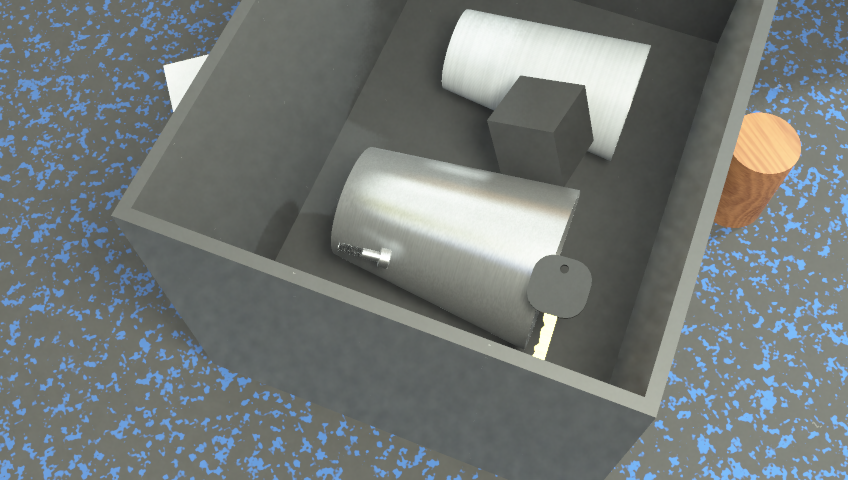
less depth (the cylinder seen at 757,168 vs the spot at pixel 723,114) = spot at pixel 723,114
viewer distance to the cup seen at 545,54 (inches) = 19.2
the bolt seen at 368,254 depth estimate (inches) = 17.1
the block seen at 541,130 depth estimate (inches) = 17.1
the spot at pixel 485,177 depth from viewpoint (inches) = 17.5
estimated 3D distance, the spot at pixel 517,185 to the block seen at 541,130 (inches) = 1.1
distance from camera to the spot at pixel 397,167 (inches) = 17.6
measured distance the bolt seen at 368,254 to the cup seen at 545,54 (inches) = 5.9
